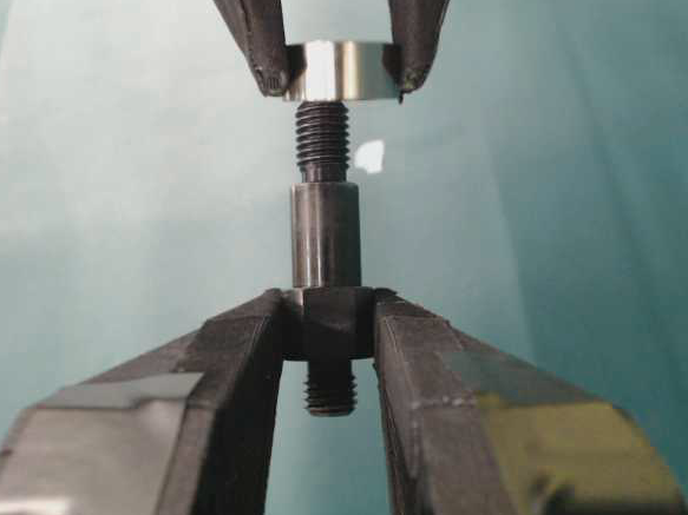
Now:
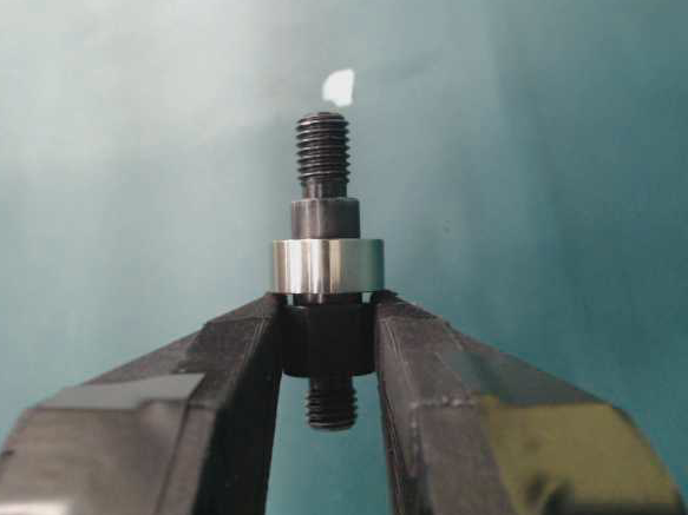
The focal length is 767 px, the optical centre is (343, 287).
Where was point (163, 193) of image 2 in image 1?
[202, 251]
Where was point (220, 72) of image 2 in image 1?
[259, 142]
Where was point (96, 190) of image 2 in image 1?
[139, 246]
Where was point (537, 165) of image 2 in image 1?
[553, 231]
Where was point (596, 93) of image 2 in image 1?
[609, 166]
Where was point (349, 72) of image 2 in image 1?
[380, 143]
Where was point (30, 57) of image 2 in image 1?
[85, 126]
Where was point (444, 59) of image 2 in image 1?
[467, 134]
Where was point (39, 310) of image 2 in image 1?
[80, 356]
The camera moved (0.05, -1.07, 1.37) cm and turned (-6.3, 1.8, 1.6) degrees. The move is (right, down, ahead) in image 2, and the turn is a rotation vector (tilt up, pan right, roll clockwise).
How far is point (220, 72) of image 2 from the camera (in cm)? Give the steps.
In image 1: (259, 142)
Lens distortion: small
Without the rotation = (259, 142) rotated by (6.3, -1.8, -1.6) degrees = (227, 54)
Parallax in y = 54 - 72 = -18 px
Pixels from centre = 54 - 287 = -233 px
Depth = (focal length · move down - pixels from centre · move ahead) / parallax = (767 · (-1.07) - (-233) · 1.37) / (-18) = (-820.69 - (-319.21)) / (-18) = -501.48 / (-18) = 27.9 cm
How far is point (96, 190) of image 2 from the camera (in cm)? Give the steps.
In image 1: (139, 246)
Lens distortion: small
Without the rotation = (139, 246) rotated by (6.3, -1.8, -1.6) degrees = (108, 166)
Parallax in y = 166 - 190 = -24 px
Pixels from centre = 166 - 287 = -121 px
Depth = (focal length · move down - pixels from centre · move ahead) / parallax = (767 · (-1.07) - (-121) · 1.37) / (-24) = (-820.69 - (-165.77)) / (-24) = -654.92 / (-24) = 27.3 cm
